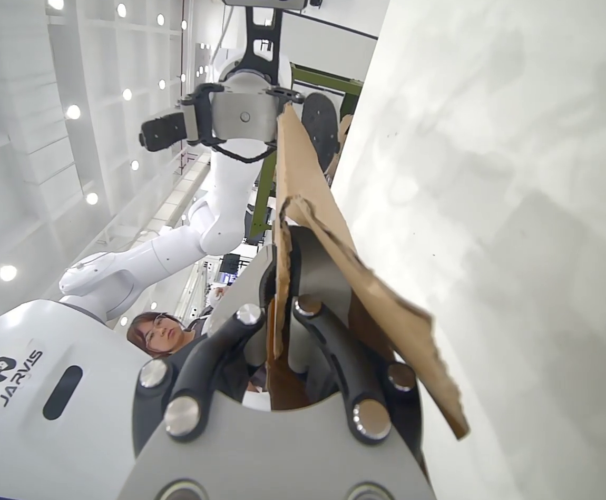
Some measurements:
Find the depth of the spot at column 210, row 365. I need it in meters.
Approximately 0.068 meters
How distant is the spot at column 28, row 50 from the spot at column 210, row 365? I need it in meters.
Approximately 5.642 meters
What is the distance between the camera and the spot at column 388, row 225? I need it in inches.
Approximately 14.0 inches
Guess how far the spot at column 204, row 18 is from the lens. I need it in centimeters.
Approximately 570.8 centimeters
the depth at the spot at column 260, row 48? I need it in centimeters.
Approximately 23.8 centimeters
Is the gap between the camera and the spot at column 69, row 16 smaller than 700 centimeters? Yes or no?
Yes
